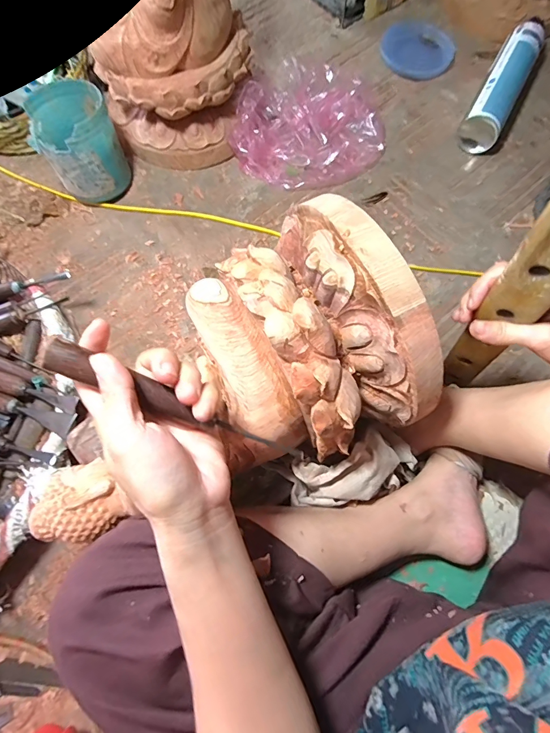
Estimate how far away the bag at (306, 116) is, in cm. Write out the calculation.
Edges: (229, 130), (385, 130)
Actual span ≈ 26.1 cm
Span in pixels = 385 − 229 = 156 px
Focal length ≈ 370 px
Distance from the camera = focal length × actual span ÷ span in pixels = 370 × 26.1 ÷ 156 = 61.9 cm
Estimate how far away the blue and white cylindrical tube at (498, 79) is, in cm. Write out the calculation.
Edges: (535, 19), (468, 153)
Actual span ≈ 26.4 cm
Span in pixels = √((535 − 468)² + (153 − 19)²) = 150 px
Distance from the camera = focal length × actual span ÷ span in pixels = 370 × 26.4 ÷ 150 = 65.1 cm
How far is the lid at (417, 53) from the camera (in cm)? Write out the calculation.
Edges: (379, 50), (456, 50)
Actual span ≈ 14.4 cm
Span in pixels = 456 − 379 = 77 px
Distance from the camera = focal length × actual span ÷ span in pixels = 370 × 14.4 ÷ 77 = 69.2 cm
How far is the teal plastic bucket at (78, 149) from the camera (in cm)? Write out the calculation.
Edges: (52, 82), (100, 203)
Actual span ≈ 20.0 cm
Span in pixels = √((100 − 52)² + (203 − 82)²) = 130 px
Distance from the camera = focal length × actual span ÷ span in pixels = 370 × 20.0 ÷ 130 = 56.9 cm
